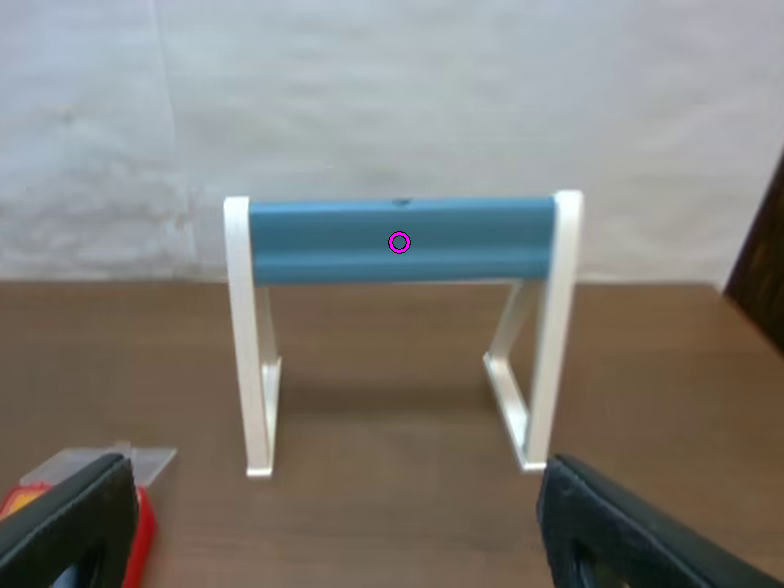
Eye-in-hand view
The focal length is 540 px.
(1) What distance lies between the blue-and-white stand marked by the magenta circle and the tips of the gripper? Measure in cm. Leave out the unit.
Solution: 36.8
